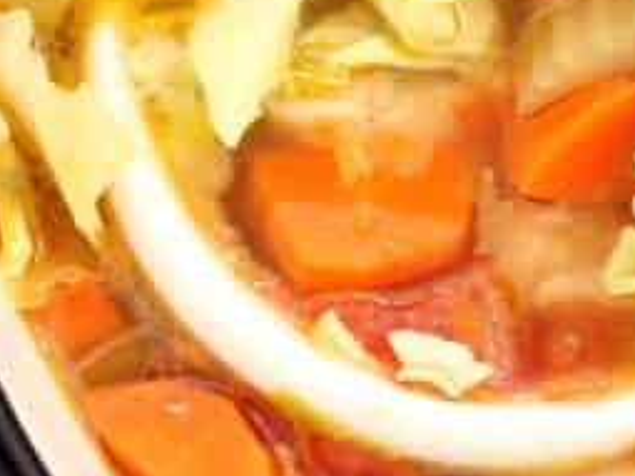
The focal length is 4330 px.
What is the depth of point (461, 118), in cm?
53.8
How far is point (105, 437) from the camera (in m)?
0.529
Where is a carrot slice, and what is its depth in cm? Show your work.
Location: (359, 210)
Edge pixels: (237, 210), (474, 208)
Size in pixels = √((474 - 237)² + (210 - 208)²) = 237 px
True size ≈ 2.9 cm
Depth = focal length × true size / size in pixels = 4330 × 2.9 / 237 = 53.0 cm
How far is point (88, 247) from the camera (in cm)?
53.2
